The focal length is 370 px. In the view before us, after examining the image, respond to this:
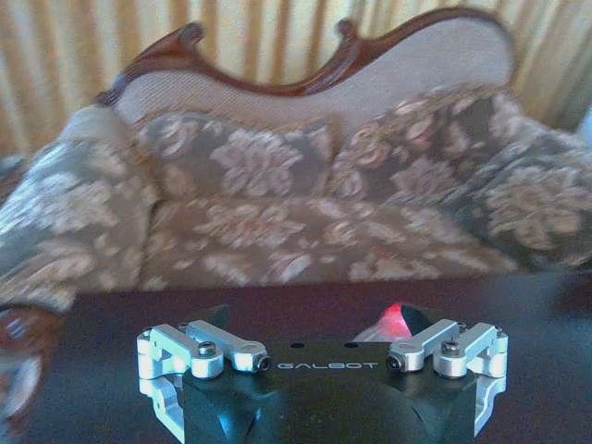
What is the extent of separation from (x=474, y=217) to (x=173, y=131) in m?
1.034

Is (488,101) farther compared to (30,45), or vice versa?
(30,45)

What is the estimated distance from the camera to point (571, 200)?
1066 millimetres

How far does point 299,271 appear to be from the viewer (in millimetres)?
989

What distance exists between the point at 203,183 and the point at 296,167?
0.333 m

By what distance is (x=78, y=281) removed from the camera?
0.675 m

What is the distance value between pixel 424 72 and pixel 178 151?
3.291ft

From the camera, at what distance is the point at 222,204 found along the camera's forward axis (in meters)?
1.222

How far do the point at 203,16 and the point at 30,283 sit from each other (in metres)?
1.523

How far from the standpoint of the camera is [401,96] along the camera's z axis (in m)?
1.431

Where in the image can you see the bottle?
[393, 320]

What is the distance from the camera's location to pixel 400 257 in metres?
1.107

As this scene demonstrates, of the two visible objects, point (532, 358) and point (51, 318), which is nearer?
point (532, 358)

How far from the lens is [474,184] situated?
4.362 feet

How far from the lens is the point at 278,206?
126.1 centimetres

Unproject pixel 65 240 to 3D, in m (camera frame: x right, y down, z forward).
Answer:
(-0.461, 0.028, 0.716)

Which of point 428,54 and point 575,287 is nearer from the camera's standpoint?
point 575,287

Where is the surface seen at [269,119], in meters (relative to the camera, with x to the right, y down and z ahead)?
(-0.107, -0.410, 1.395)
